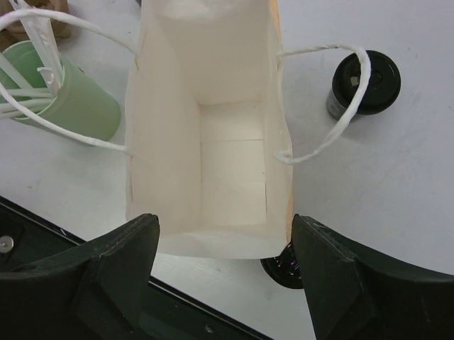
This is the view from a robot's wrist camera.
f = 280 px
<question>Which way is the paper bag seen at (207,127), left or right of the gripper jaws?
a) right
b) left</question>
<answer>b</answer>
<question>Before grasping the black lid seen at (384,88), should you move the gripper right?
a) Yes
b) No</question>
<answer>a</answer>
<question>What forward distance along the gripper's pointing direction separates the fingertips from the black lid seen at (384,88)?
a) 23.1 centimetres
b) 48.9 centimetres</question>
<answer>a</answer>
